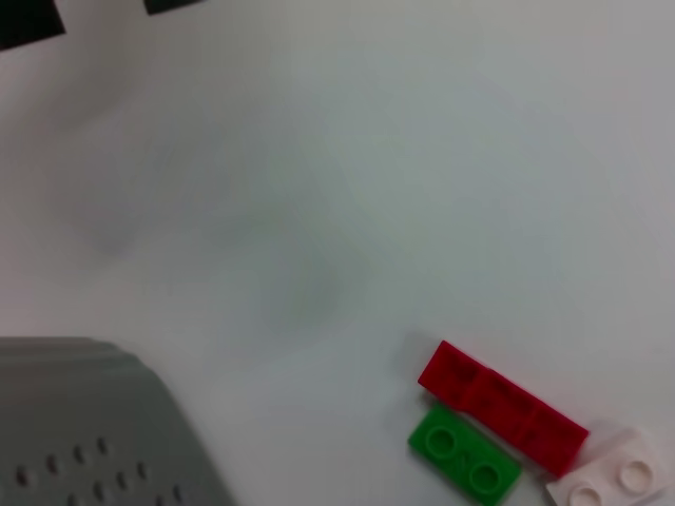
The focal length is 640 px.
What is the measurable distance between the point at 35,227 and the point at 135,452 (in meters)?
0.101

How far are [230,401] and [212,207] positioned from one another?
0.213ft

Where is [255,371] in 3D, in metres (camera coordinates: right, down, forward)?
(-0.025, 0.038, 0.211)

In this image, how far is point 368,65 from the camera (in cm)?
21.0

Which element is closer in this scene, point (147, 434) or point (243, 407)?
point (147, 434)

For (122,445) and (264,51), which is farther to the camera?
(264,51)

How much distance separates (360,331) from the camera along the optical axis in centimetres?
20.5

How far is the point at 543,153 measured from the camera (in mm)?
197

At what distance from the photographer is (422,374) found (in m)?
0.191

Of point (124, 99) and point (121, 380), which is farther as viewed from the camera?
point (124, 99)

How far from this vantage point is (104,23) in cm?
22.9

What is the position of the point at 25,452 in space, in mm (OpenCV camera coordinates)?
(-64, 41, 137)

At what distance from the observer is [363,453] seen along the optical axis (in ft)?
0.665

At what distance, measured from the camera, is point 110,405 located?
0.567 ft

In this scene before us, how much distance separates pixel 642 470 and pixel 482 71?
12.5 centimetres

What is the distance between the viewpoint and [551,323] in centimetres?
19.4

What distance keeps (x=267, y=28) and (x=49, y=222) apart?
0.102m

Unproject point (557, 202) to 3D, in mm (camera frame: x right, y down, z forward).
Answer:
(69, -16, 196)

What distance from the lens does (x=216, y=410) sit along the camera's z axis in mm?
213

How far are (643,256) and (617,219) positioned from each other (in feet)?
0.043

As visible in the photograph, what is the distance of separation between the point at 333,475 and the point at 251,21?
152mm
